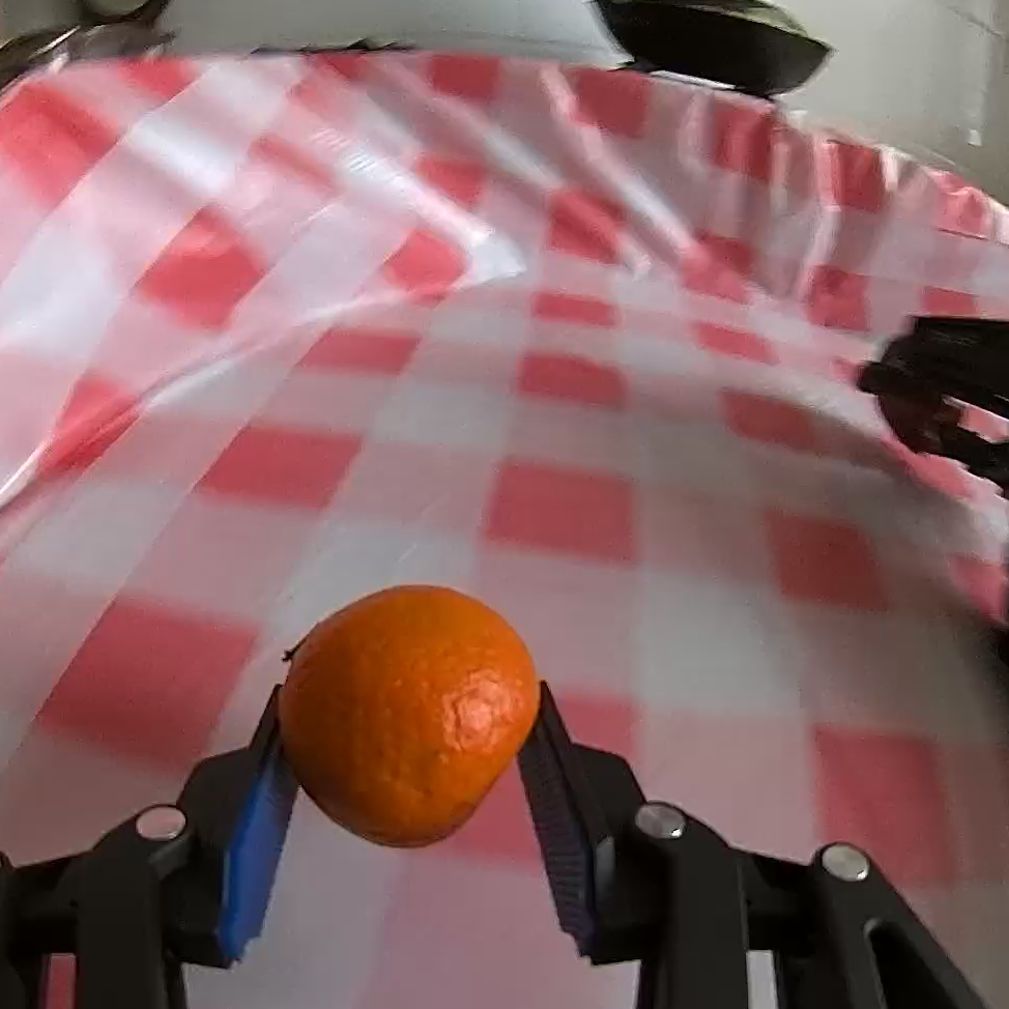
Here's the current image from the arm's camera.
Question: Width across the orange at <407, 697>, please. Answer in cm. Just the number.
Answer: 3.8

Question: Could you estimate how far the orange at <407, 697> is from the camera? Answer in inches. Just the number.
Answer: 3.6

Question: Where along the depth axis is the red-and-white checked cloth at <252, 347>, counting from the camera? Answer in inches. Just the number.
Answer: 13.1

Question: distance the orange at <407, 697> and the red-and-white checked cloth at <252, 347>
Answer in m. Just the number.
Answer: 0.289

